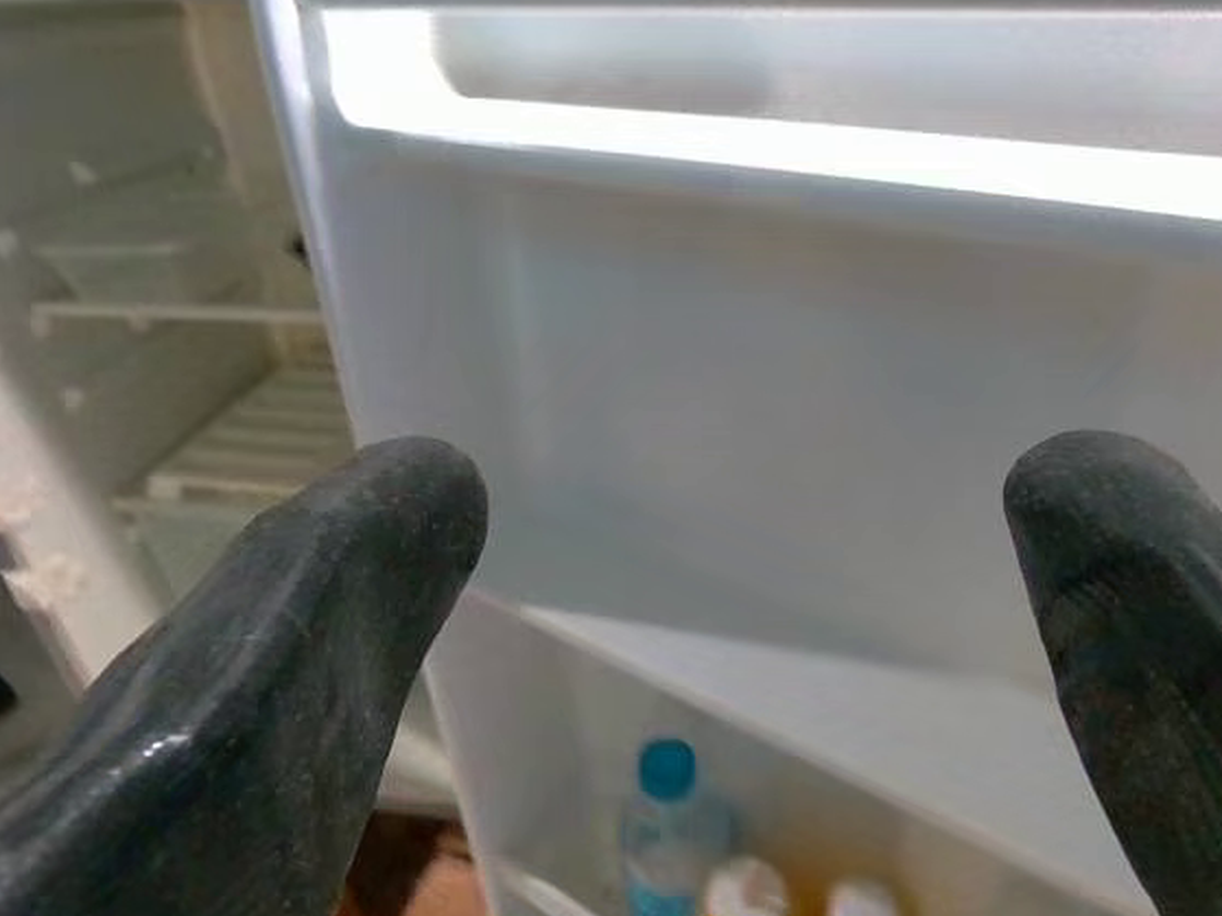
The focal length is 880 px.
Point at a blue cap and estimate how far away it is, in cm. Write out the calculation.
Pixel: (667, 759)
Opposite edges: (667, 740), (667, 801)
Span in pixels = 801 - 740 = 61 px
Real span: about 3.1 cm
Distance from the camera = focal length * real span / span in pixels = 880 * 3.1 / 61 = 44.7 cm
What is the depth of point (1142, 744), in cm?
7.6
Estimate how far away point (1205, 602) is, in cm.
6.8
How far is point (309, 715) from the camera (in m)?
0.066
